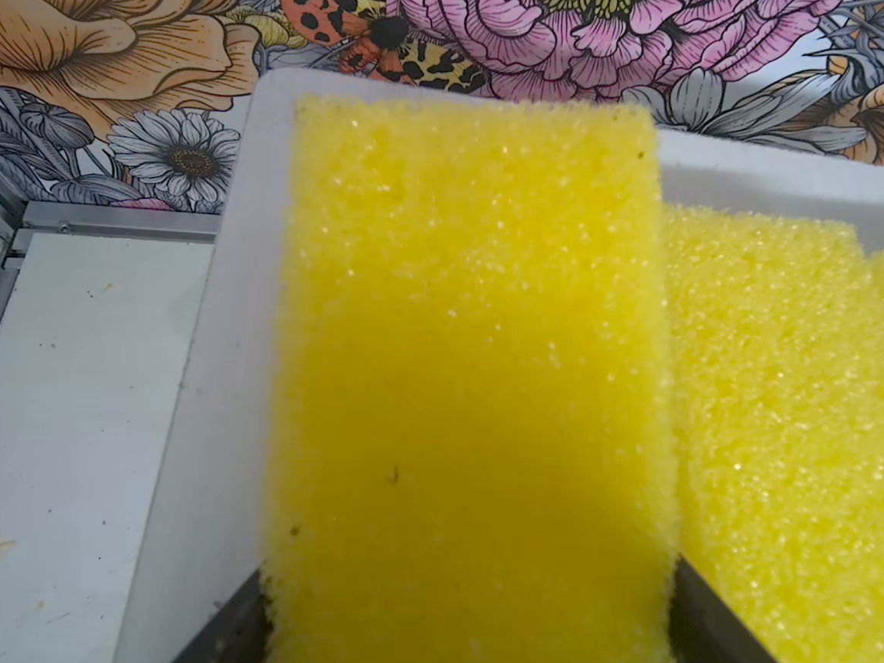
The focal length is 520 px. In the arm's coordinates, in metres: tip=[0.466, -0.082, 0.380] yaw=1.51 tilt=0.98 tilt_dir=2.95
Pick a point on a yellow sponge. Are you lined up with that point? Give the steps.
Yellow sponge: pixel (823, 531)
Spot straight below the gripper: (470, 591)
Offset right in the image ~ 0.076 m
Offset up in the image ~ 0.010 m
Image right, in the arm's axes = (cos(yaw), sin(yaw)) = (cos(1.51), sin(1.51)) = (0.061, 0.998)
Image up, in the arm's axes = (-sin(yaw), cos(yaw)) = (-0.998, 0.061)
Move = offset right * image right + offset up * image up = 0.076 * (0.061, 0.998) + 0.010 * (-0.998, 0.061) = (-0.005, 0.076) m
Goal = tip + move = (0.466, -0.082) + (-0.005, 0.076) = (0.461, -0.006) m
Distance to move = sqrt((-0.005)**2 + 0.076**2) = 0.076 m
Lined up (within 0.02 m)? 0.076 >= 0.02, so no
